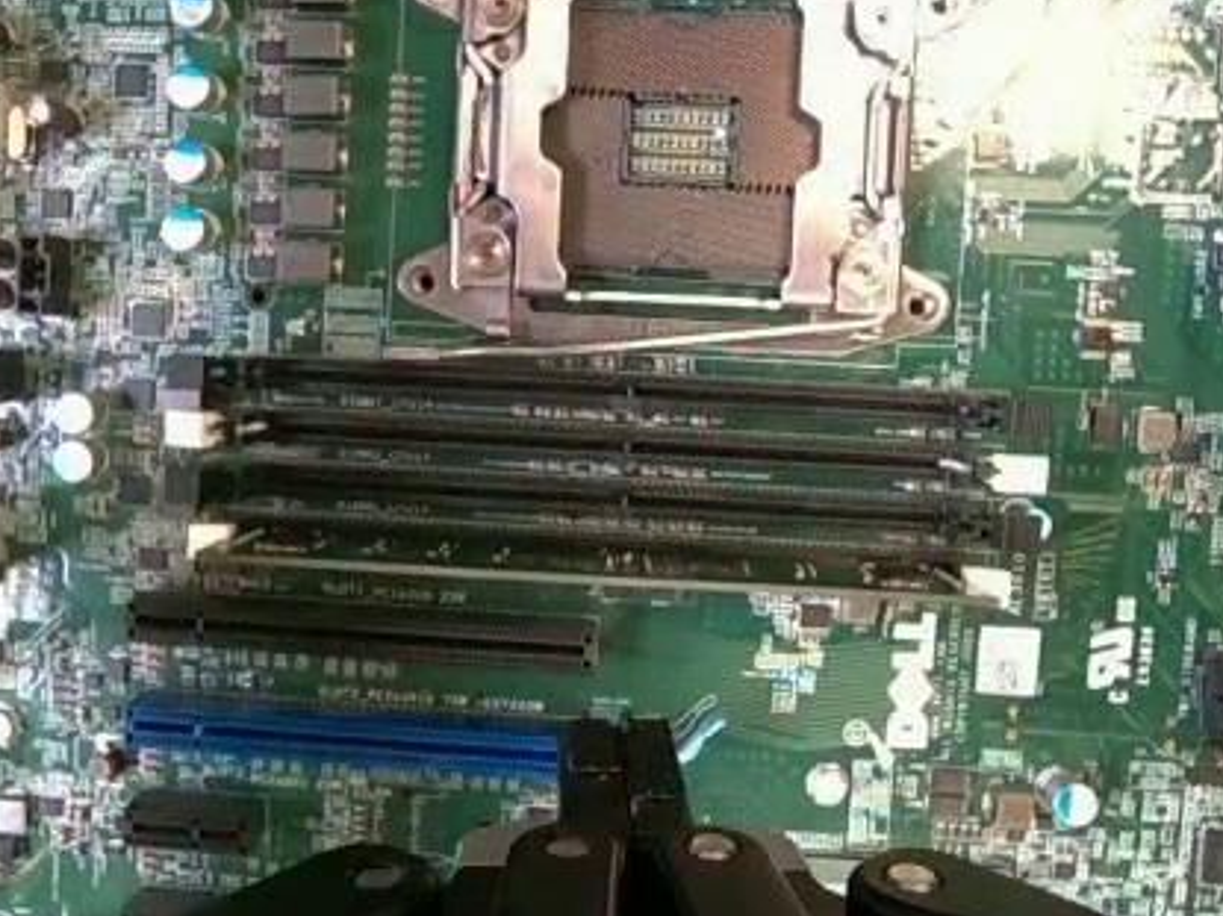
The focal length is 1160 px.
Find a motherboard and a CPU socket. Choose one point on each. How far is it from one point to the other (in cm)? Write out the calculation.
Motherboard: pixel (667, 257), depth: about 21.6 cm
CPU socket: pixel (682, 134), depth: about 21.6 cm
Difference across the image: about 2.3 cm
Depth difference = 21.6 - 21.6 = 0.0 cm
Total distance = sqrt(difference across the image^2 + depth difference^2) = sqrt(2.3^2 + 0.0^2) = 2.3 cm
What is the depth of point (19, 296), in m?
0.22
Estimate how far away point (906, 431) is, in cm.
21.6
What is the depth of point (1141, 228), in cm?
21.3
